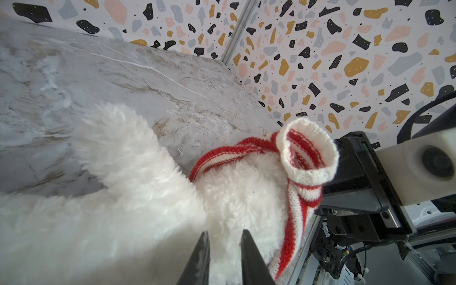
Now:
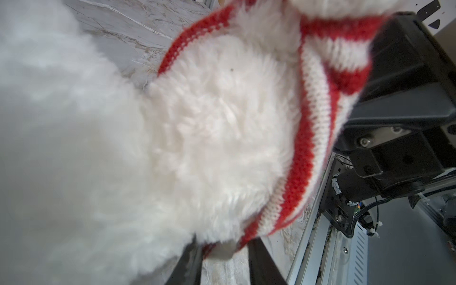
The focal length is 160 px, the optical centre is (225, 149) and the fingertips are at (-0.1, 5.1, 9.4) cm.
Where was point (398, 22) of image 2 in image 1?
[350, 142]
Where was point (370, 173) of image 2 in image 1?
[339, 232]
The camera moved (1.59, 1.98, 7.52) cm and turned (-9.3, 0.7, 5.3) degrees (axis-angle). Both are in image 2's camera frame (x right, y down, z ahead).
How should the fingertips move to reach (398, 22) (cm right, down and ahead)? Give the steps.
In image 1: (350, 142)
Lens distortion: small, but non-square pixels can throw off triangulation
Depth by eye ≈ 10.1 cm
Right of the camera ≈ 10.9 cm
Down from the camera ≈ -7.5 cm
From the fingertips = (right, down, depth) - fingertips = (10.9, -7.5, 10.1) - (-0.1, 5.1, 9.4) = (11.0, -12.6, 0.7) cm
If I closed now, would that point be between the fingertips? no
